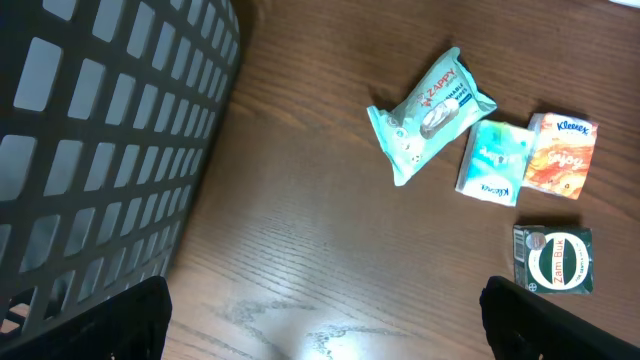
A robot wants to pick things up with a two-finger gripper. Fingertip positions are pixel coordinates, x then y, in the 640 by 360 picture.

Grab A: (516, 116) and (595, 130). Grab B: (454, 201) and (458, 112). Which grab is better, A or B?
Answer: A

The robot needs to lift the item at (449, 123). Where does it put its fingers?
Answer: [[465, 201], [507, 121]]

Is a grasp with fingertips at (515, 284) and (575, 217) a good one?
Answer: Yes

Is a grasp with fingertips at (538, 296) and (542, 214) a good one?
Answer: Yes

